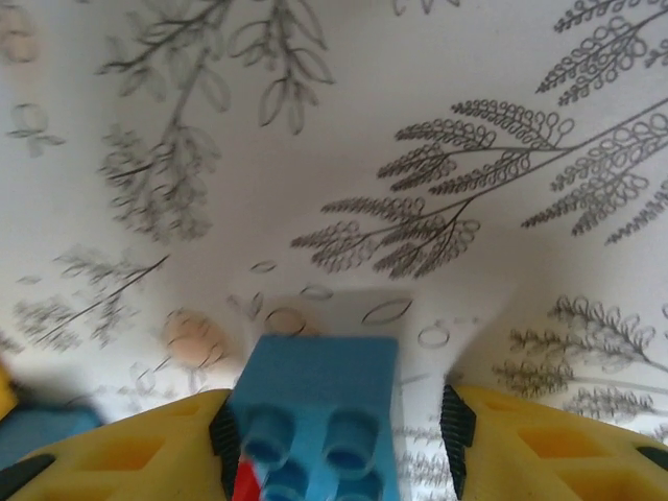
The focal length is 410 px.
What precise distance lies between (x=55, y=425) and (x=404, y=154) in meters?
0.124

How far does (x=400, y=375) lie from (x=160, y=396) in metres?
0.070

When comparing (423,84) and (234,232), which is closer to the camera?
(423,84)

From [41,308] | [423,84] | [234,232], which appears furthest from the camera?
[41,308]

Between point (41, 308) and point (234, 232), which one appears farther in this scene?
point (41, 308)

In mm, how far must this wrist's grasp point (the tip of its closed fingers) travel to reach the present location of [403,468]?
30

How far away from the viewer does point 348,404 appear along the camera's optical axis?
0.073 m

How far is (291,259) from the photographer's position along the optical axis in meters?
0.082

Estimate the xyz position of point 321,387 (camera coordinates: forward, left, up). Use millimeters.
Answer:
(77, 3, -26)

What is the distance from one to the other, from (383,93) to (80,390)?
0.401 ft

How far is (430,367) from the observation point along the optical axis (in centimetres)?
8.9

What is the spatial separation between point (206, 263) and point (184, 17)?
0.151ft

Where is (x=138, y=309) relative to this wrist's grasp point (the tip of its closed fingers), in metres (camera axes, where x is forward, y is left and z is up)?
(0.005, 0.049, 0.021)

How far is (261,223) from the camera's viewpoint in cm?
7.9

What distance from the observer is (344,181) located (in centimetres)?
7.1

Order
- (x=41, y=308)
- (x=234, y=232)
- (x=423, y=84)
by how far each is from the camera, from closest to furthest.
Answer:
(x=423, y=84), (x=234, y=232), (x=41, y=308)

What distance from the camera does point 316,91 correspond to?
0.211ft

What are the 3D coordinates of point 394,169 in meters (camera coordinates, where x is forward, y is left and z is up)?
(0.068, -0.010, 0.013)

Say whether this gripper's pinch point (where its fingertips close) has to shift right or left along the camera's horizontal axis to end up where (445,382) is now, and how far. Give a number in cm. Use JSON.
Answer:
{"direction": "right", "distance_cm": 2.3}

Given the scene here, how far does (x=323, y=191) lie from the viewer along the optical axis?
73 mm

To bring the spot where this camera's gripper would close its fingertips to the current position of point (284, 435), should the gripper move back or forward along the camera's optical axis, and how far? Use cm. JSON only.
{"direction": "back", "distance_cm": 1.9}

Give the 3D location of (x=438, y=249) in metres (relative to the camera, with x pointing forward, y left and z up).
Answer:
(0.074, -0.019, 0.000)

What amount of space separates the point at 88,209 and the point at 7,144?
0.063ft

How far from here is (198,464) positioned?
67 millimetres

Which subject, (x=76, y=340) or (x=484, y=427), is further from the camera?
(x=76, y=340)

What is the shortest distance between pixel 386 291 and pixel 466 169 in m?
0.028

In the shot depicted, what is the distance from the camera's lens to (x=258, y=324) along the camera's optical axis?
0.093 meters
